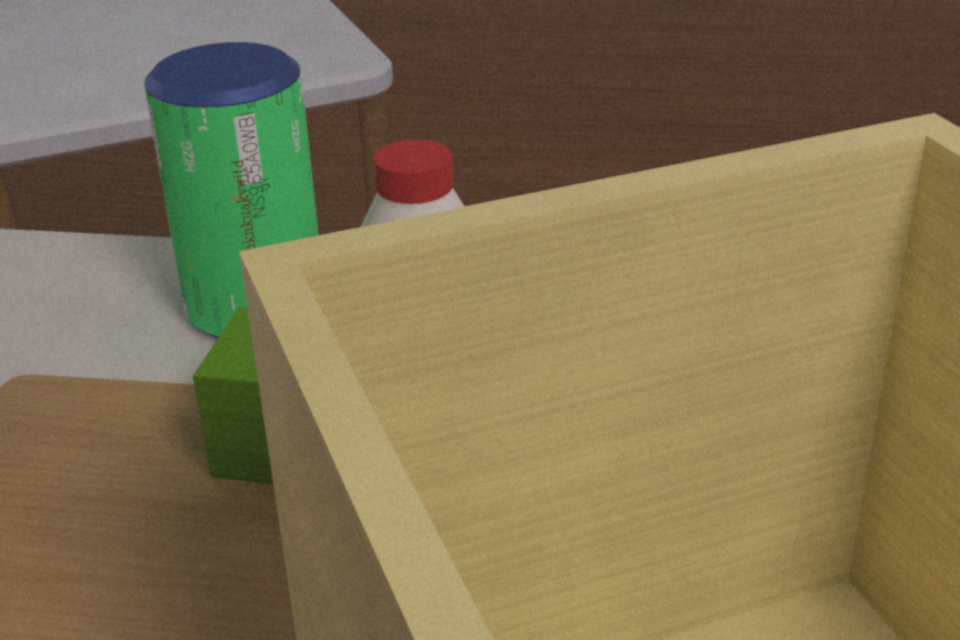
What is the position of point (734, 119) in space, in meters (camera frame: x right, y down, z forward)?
(0.454, -0.358, 2.278)

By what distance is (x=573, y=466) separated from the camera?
0.366 m

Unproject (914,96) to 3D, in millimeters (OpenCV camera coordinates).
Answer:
(798, -410, 2343)

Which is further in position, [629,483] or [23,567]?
[23,567]

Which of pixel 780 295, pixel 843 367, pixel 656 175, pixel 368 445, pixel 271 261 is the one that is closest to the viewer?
pixel 368 445

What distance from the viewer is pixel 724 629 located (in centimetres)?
42.3

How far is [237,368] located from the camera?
479mm

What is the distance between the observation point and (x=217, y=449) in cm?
49.3

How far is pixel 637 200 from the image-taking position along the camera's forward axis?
1.071 ft

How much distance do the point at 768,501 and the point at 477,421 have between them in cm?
11.4

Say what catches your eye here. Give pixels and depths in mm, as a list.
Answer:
- can [229,166]: 533 mm

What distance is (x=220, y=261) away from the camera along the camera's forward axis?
55.8 cm

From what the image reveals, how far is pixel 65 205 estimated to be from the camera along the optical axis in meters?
2.064

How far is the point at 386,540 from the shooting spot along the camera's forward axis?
0.718 feet

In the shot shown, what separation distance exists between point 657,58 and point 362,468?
239.4cm

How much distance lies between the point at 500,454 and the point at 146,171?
6.295 feet

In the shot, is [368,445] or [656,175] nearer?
[368,445]

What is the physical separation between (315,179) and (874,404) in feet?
5.853
